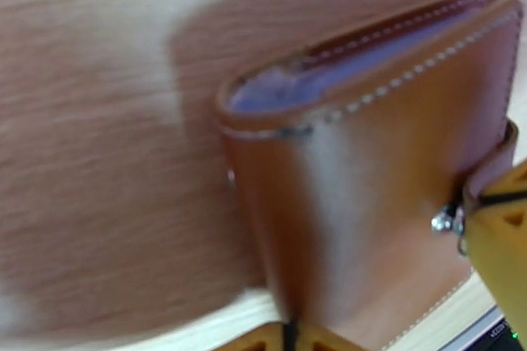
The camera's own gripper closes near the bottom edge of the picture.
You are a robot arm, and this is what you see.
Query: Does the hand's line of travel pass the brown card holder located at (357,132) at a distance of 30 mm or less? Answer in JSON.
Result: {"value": false}
